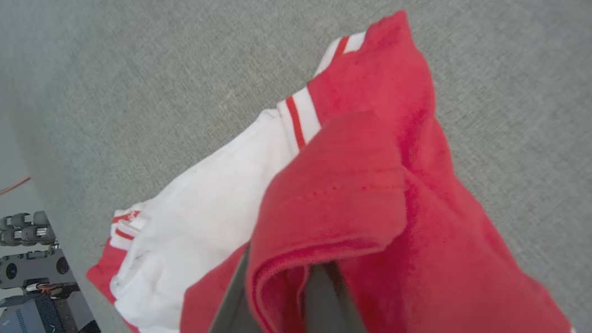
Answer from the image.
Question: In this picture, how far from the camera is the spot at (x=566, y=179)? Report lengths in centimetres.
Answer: 11.6 cm

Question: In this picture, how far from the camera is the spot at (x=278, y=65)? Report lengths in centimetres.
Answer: 14.7 cm

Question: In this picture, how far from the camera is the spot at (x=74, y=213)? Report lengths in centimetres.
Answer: 17.2 cm

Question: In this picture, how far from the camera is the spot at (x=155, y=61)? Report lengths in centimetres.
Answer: 16.6 cm

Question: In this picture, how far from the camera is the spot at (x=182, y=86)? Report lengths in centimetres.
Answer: 15.8 cm

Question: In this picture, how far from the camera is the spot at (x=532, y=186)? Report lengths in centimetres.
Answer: 11.7 cm

